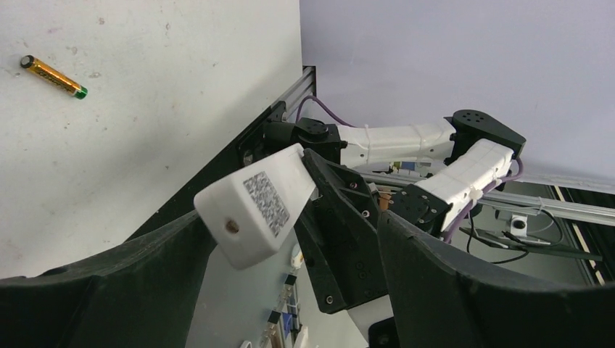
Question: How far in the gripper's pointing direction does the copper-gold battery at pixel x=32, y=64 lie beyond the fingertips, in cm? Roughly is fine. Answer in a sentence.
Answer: The remaining forward travel before the fingers are even with the copper-gold battery at pixel x=32, y=64 is 11 cm.

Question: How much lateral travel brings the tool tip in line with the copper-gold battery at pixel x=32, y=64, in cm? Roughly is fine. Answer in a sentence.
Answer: The sideways correction needed to align the end effector with the copper-gold battery at pixel x=32, y=64 is 18 cm left.

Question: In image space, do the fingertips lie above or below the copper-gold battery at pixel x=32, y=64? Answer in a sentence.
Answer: The fingertips appear below the copper-gold battery at pixel x=32, y=64 in the image.

